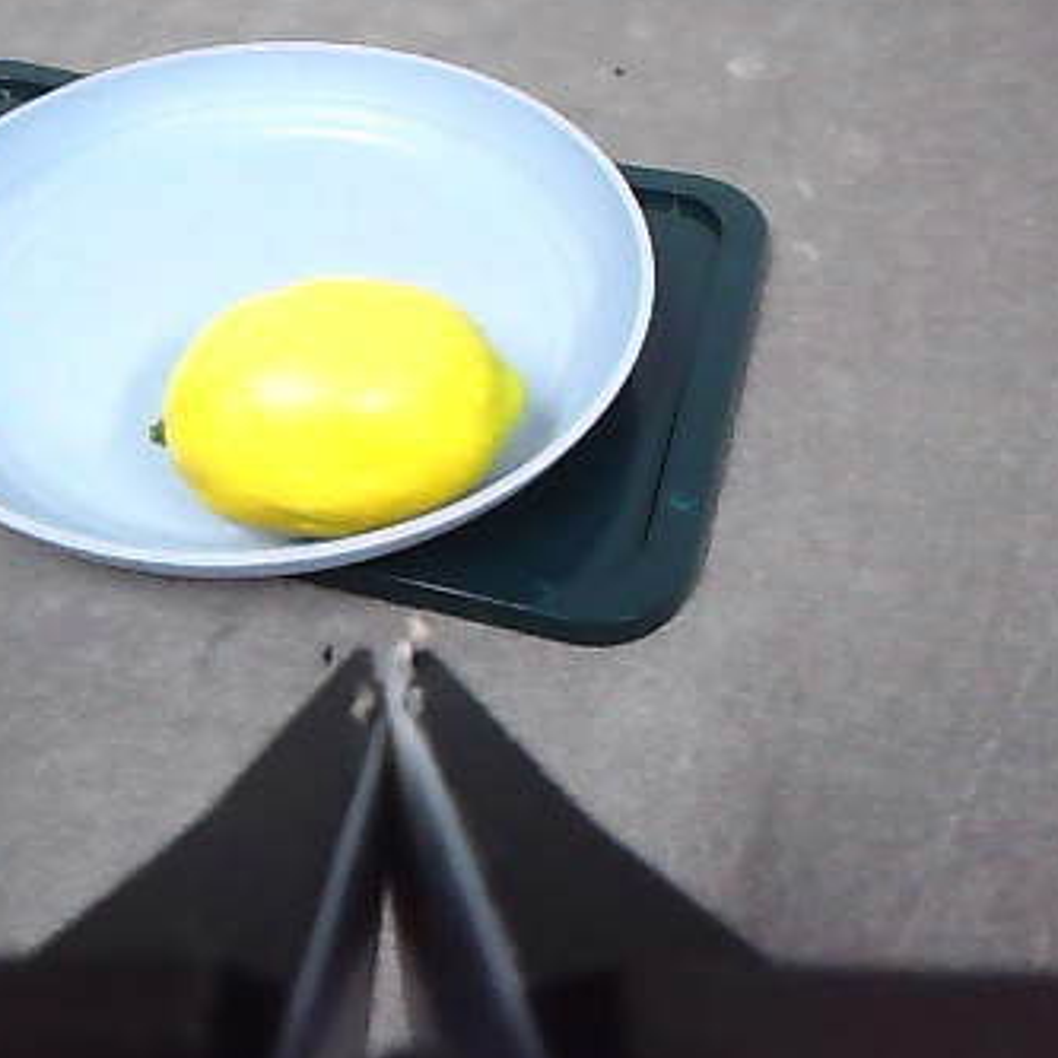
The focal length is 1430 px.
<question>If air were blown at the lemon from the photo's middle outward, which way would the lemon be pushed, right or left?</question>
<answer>left</answer>
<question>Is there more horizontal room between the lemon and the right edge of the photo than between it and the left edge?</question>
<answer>yes</answer>
